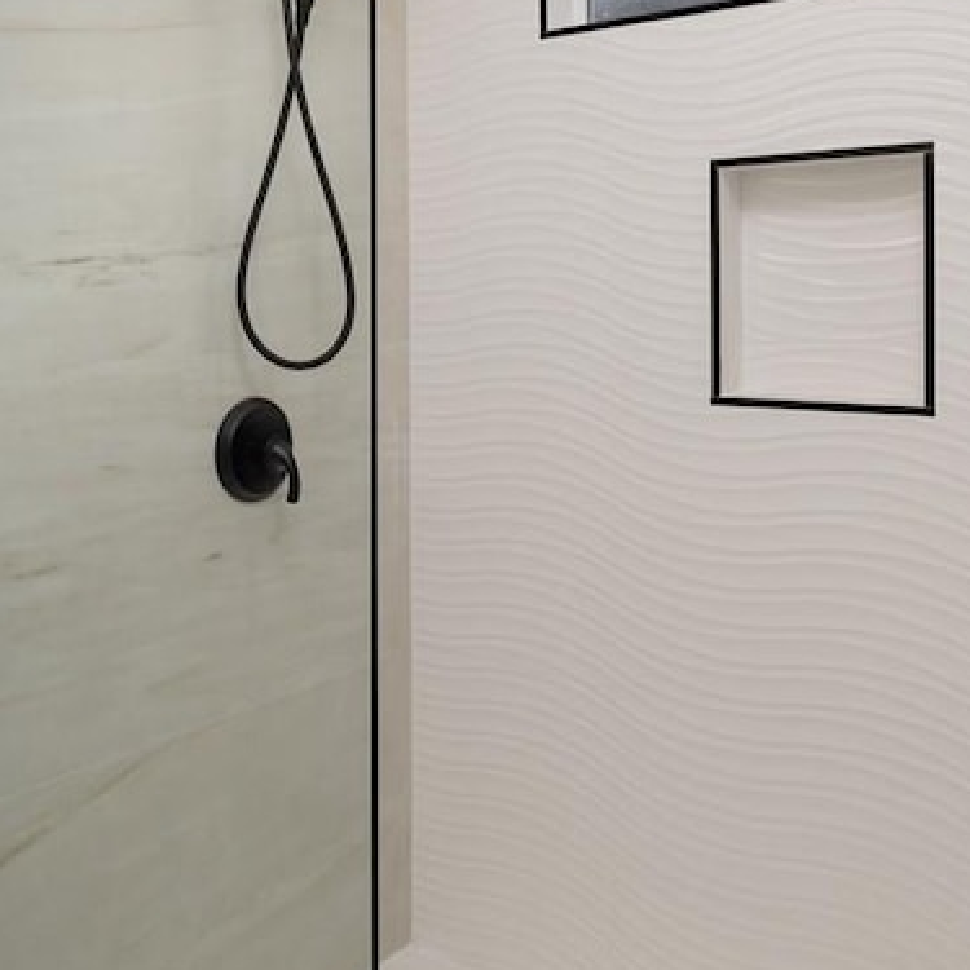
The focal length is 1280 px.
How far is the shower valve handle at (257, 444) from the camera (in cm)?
131.9
